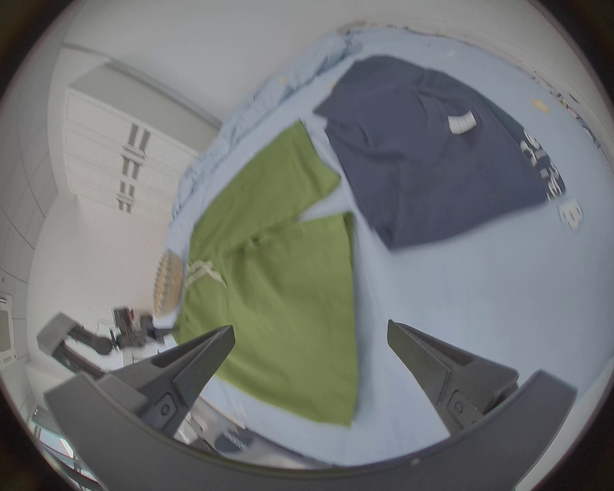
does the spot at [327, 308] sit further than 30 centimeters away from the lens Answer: no
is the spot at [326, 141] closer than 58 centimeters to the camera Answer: yes
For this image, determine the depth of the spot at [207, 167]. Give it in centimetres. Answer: The camera is 72.7 centimeters from the spot at [207, 167].
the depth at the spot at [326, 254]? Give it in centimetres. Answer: It's 19.0 centimeters away.
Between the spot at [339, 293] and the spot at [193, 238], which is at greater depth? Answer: It's the spot at [193, 238].
